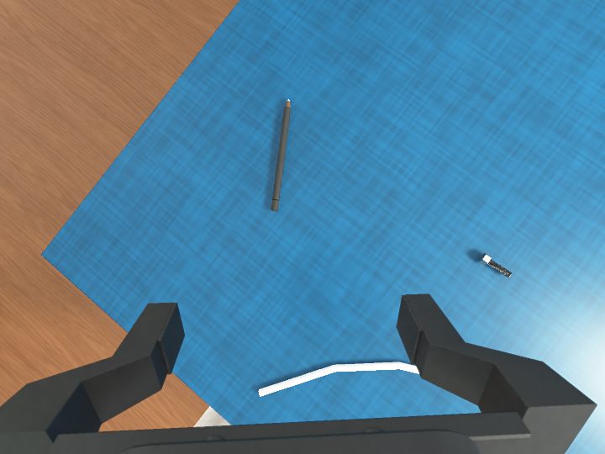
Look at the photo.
depth from camera for pixel (89, 315)
A rough figure will do.
115 centimetres
How far does the camera sit from pixel (202, 368)? A rough figure will do.
32 centimetres
So how far is the pen located at (281, 157) from the bolt located at (493, 264)? A rough figure will do.
22 centimetres
What's the range from the camera to the bolt located at (493, 264)? A rough figure will do.
30 centimetres
Of the two, pixel (91, 39) and pixel (120, 319), which one is farther back?
pixel (91, 39)
